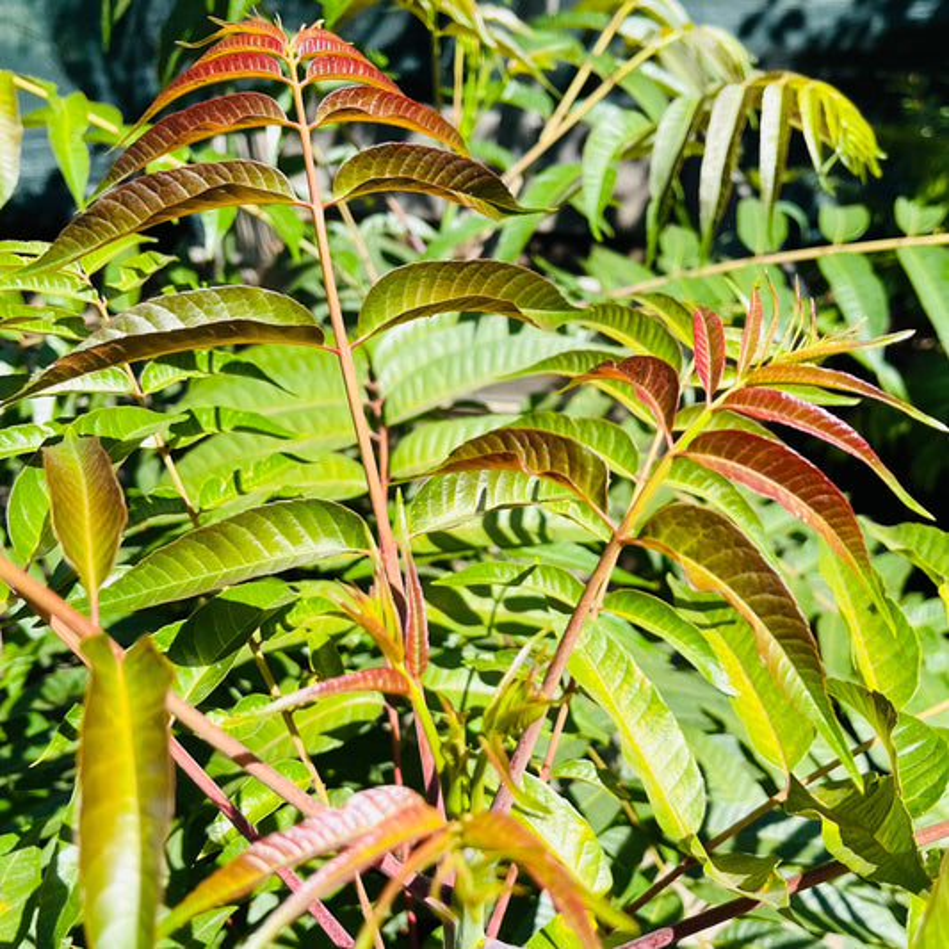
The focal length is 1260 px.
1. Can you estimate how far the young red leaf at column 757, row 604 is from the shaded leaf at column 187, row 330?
8.0 inches
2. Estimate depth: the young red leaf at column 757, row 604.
15.9 inches
